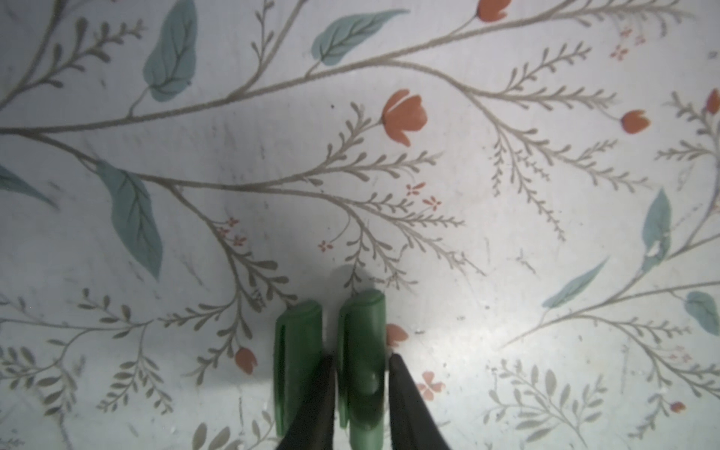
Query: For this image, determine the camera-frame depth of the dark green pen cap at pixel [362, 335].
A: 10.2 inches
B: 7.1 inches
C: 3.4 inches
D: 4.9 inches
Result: C
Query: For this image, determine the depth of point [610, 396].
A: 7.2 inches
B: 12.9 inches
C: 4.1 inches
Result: C
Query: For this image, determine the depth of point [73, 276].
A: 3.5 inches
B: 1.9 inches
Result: A
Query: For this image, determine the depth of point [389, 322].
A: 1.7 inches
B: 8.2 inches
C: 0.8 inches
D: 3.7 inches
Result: D
